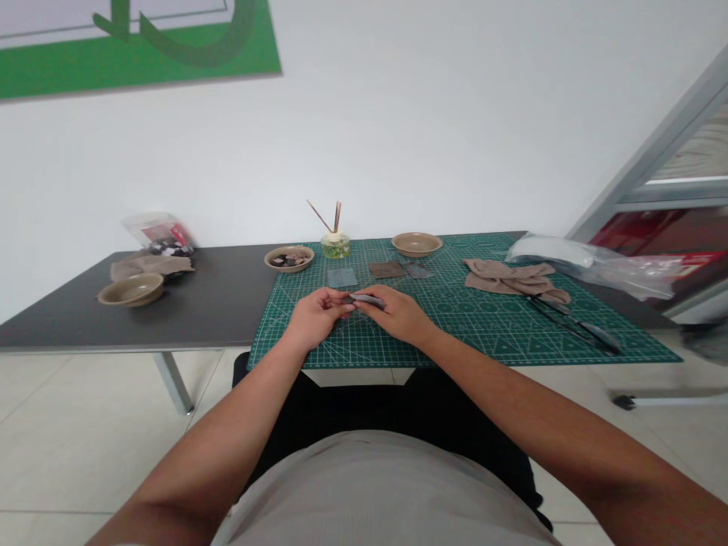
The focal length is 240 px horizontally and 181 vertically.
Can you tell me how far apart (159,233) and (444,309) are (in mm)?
761

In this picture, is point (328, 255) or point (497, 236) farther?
point (497, 236)

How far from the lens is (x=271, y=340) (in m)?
0.376

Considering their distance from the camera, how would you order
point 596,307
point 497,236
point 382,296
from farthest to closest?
point 497,236 → point 596,307 → point 382,296

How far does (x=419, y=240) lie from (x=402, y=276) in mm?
141

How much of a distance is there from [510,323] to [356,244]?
406mm

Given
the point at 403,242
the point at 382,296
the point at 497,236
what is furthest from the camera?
the point at 497,236

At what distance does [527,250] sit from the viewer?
0.558 m

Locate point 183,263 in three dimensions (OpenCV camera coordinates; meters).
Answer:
(-0.447, -0.031, 0.533)

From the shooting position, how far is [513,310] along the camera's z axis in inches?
17.27

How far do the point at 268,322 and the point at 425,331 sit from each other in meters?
0.261

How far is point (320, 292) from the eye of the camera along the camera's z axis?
14.20 inches

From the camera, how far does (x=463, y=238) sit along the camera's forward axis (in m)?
0.666

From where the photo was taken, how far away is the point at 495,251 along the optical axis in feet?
1.970

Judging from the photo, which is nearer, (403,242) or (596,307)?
(596,307)

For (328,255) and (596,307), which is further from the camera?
(328,255)

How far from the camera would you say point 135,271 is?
0.489 metres

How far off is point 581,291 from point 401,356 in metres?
0.381

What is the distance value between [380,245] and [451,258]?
0.178 m

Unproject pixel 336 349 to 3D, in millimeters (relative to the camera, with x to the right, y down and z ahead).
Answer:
(-44, 158, 362)

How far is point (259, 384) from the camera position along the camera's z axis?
27.5 cm

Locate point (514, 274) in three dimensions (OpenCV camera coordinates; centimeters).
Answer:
(28.7, 0.3, 49.7)

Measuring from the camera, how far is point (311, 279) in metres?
0.512
